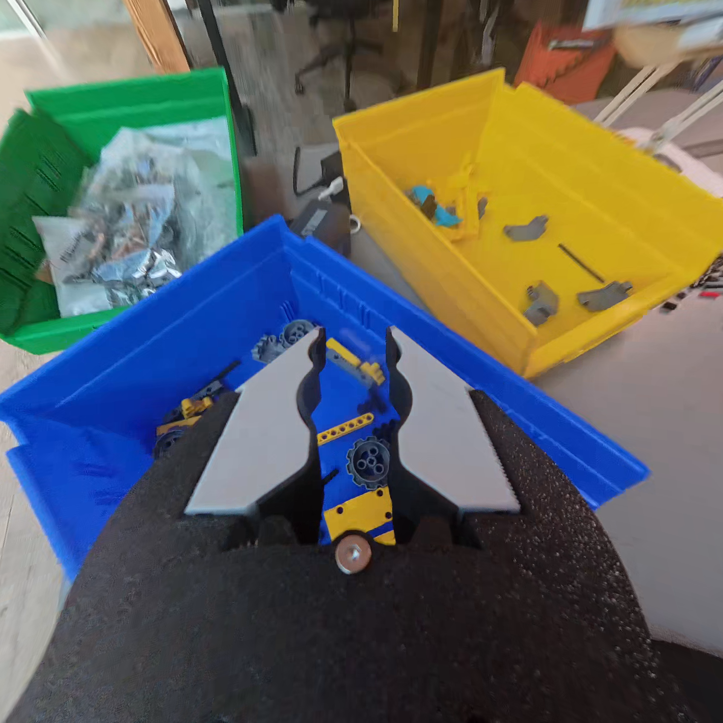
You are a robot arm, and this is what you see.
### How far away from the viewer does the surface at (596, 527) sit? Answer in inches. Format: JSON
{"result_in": 2.4}

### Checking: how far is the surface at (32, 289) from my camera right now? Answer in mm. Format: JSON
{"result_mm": 269}

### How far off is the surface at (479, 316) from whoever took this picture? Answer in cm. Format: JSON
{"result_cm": 23.1}

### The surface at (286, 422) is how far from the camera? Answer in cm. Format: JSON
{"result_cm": 8.3}

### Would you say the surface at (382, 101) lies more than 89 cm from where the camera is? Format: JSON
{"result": true}

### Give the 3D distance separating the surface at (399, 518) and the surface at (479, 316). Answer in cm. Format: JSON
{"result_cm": 16.0}

